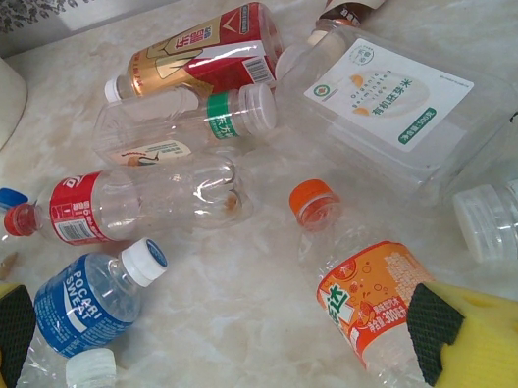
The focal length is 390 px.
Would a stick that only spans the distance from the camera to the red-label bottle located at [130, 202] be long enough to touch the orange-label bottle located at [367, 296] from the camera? yes
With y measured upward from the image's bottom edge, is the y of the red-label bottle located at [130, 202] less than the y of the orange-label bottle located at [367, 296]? no
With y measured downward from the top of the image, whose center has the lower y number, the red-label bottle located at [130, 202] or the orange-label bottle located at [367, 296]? the red-label bottle
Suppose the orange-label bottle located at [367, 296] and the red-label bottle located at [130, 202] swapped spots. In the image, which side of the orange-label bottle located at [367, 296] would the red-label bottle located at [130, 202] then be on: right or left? right
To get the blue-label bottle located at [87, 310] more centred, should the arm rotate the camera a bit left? yes
